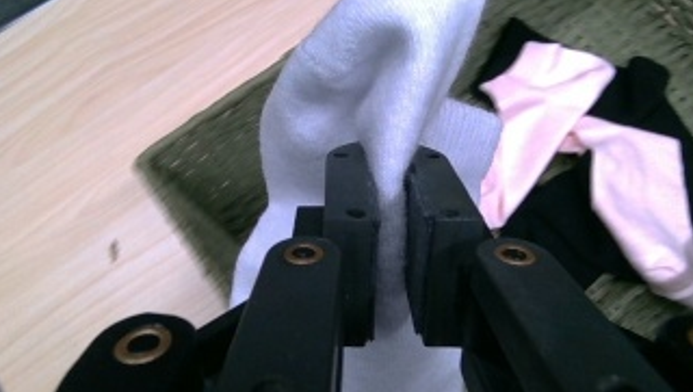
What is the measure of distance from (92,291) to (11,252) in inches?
2.83

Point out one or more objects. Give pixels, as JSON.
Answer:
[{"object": "white sock", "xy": [380, 66]}]

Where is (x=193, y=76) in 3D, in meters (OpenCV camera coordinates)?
(-0.126, -0.099, 0.385)

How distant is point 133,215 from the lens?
35.7 cm

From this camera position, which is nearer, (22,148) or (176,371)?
(176,371)

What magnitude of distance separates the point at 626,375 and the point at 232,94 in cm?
23.0

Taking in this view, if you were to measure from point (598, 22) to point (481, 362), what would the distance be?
0.38 meters

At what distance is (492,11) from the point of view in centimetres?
36.5

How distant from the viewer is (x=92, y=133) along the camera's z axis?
0.38 meters

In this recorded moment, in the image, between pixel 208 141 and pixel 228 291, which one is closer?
pixel 228 291

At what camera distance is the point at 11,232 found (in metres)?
0.36

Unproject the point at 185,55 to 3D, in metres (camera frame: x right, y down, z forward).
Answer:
(-0.135, -0.118, 0.390)

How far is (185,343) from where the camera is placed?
61 millimetres

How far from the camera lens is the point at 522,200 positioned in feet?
1.08

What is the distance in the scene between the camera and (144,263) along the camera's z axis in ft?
1.14

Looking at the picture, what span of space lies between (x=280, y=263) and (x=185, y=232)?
0.556 ft

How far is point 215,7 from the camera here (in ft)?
1.32
